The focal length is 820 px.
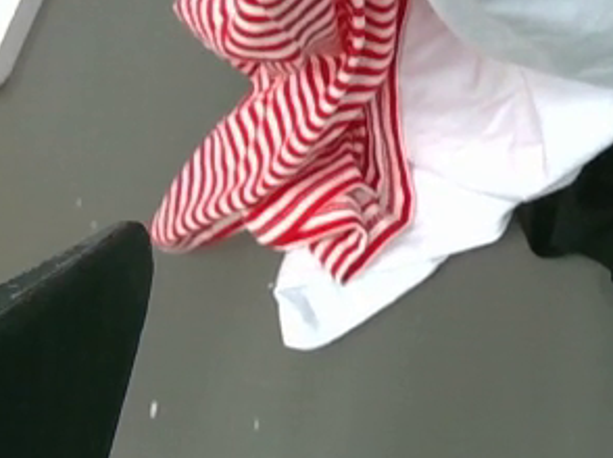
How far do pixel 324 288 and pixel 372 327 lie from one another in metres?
0.033

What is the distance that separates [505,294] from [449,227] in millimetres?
43

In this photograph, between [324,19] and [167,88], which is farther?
[167,88]

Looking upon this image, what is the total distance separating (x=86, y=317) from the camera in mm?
126

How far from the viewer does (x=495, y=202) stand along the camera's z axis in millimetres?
391

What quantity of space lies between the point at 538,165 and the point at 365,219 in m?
0.095

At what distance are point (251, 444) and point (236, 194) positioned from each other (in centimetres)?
12.7

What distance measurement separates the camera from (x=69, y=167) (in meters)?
0.541

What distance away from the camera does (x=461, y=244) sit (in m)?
0.409

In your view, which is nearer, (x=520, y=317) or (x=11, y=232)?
(x=520, y=317)

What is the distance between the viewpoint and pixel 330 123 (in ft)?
1.243

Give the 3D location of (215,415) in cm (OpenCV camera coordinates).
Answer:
(-4.5, 9.6, 44.9)

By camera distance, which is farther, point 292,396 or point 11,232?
point 11,232

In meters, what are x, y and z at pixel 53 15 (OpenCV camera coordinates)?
(-0.179, -0.152, 0.591)

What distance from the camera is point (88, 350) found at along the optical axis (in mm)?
127

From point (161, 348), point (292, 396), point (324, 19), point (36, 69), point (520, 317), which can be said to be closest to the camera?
point (324, 19)

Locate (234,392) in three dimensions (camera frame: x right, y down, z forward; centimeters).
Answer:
(-3.6, 8.4, 44.8)

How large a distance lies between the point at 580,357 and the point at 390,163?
0.433 feet

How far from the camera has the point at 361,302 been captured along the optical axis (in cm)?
42.1

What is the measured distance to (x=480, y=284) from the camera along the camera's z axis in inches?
16.12

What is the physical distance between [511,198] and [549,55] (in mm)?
129

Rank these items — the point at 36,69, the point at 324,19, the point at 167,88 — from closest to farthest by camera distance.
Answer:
1. the point at 324,19
2. the point at 167,88
3. the point at 36,69

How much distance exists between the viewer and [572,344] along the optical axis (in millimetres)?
383
